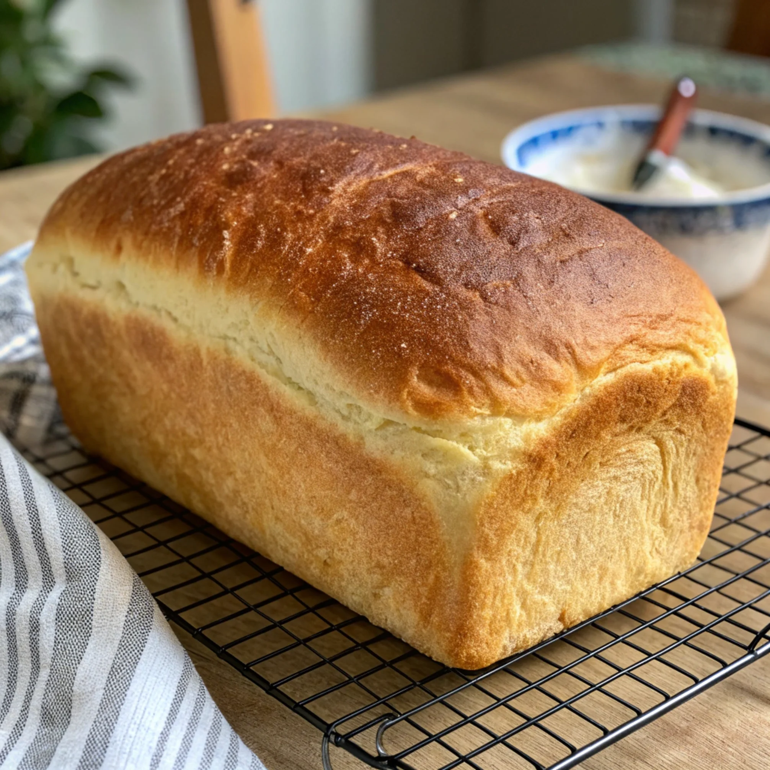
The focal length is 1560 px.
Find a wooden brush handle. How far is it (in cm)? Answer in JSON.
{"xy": [674, 117], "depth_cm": 78.1}
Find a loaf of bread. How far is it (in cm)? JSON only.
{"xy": [393, 373], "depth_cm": 47.5}
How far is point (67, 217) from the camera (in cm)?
60.8
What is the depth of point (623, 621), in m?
0.53
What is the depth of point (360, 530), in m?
0.51
